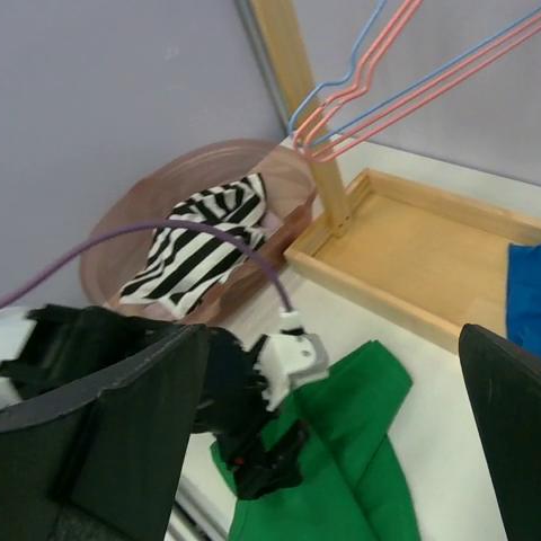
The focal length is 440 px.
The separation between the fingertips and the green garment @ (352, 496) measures 16.7in.
